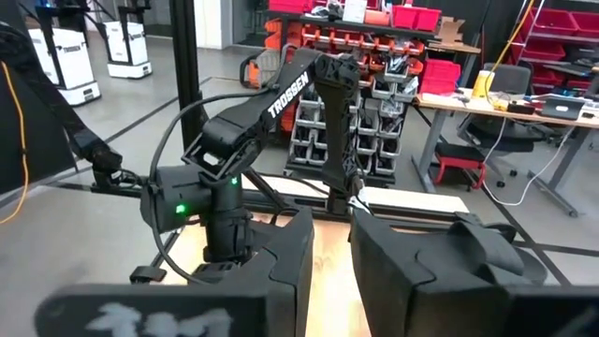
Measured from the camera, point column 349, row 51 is 84 inches away.
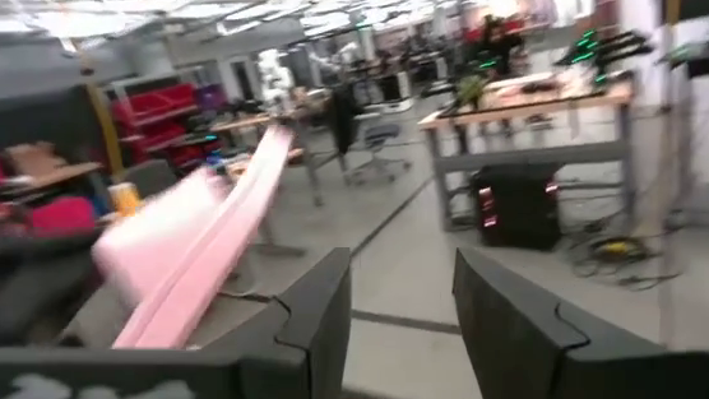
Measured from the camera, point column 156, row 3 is 189 inches away.
